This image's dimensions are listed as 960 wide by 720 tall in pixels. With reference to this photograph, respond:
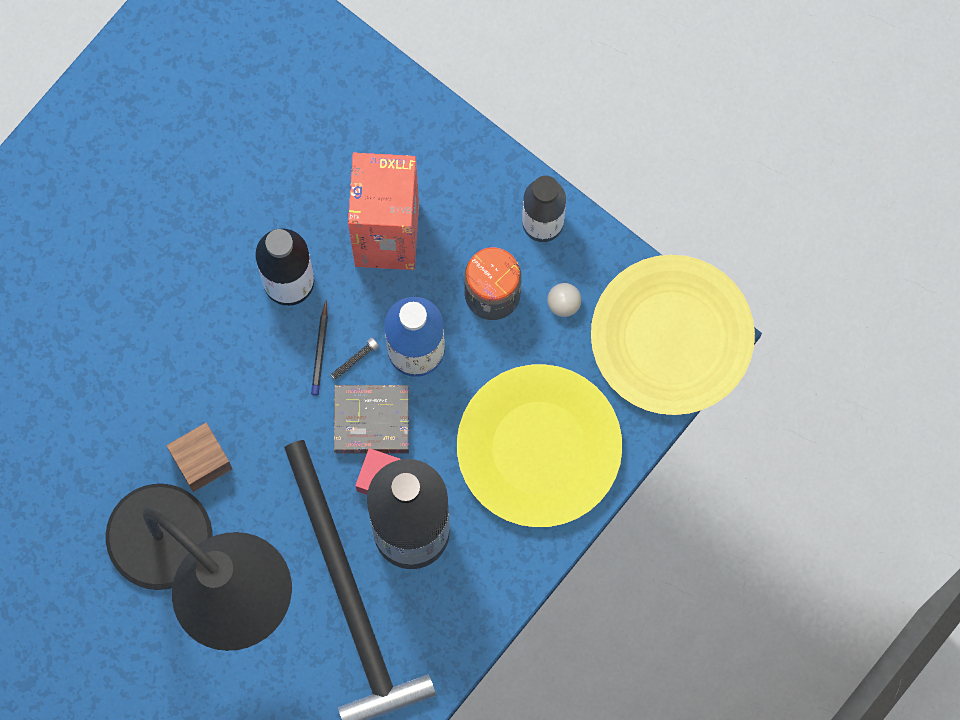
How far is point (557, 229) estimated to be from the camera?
12.462 ft

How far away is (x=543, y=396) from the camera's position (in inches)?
149.20

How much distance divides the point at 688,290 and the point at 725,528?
0.844 meters

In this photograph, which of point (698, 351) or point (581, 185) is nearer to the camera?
point (698, 351)

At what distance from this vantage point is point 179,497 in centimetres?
375.4

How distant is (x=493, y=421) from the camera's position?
3783 millimetres

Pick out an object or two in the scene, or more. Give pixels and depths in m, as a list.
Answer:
- bolt (355,358): 3.794 m
- ball (564,300): 3.780 m

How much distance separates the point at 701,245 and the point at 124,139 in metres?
1.105

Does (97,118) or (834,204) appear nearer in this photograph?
(97,118)

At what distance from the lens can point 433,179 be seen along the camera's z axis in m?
3.850

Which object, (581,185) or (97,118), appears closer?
(97,118)

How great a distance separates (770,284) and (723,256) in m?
0.078

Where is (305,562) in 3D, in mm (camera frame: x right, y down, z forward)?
(-201, 233, 3757)

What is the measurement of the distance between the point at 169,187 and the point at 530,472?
1.790 feet

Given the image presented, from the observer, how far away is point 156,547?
3.742 metres

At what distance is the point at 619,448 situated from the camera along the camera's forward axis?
3.763m

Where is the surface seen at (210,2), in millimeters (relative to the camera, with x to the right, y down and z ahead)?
(-322, -427, 3894)

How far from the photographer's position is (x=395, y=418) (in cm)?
376.6
